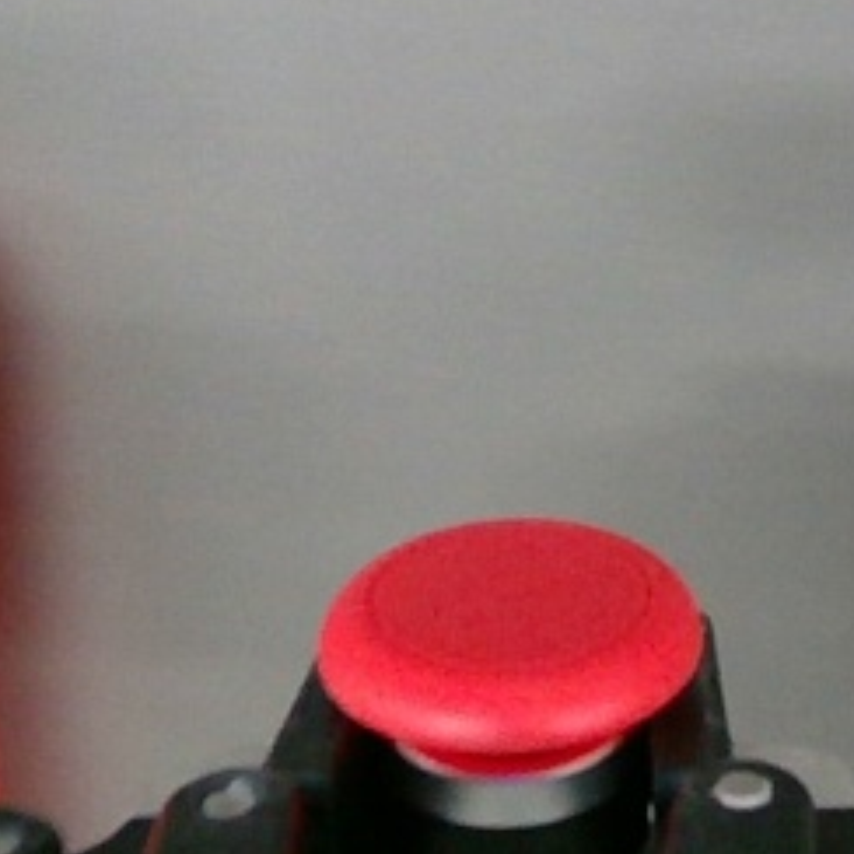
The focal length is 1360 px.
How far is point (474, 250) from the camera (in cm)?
30.4
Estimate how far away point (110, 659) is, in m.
0.341
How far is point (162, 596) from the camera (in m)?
0.335
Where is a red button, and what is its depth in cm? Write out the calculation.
Position in the image: (512, 635)
Edges: (320, 647), (701, 647)
Span in the image = 701 - 320 = 381 px
Physical span ~ 3.9 cm
Distance from the camera = focal length * physical span / span in the image = 1360 * 3.9 / 381 = 13.9 cm
